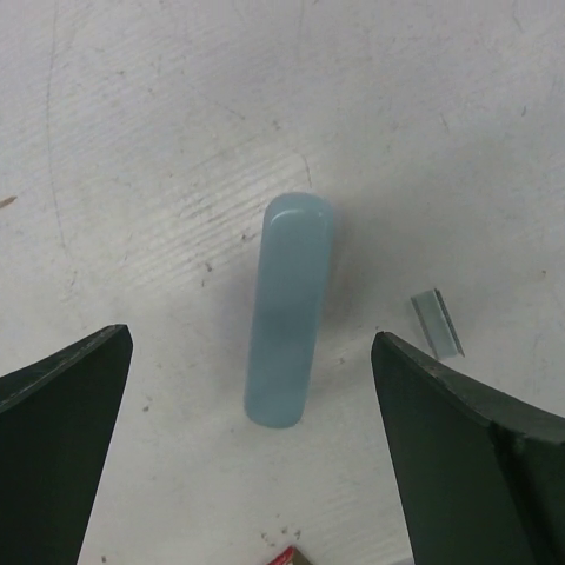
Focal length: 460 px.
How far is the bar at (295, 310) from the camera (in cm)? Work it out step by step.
Actual size ≈ 2.7 cm
Edge pixels: (254, 306), (319, 313)
Size in the image = √((319 − 254)² + (313 − 306)²) = 65 px
Distance from the camera = focal length × actual size ÷ size in the image = 460 × 2.7 ÷ 65 = 19.1 cm
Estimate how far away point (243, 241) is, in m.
0.233
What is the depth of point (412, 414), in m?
0.107
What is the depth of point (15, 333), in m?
0.251
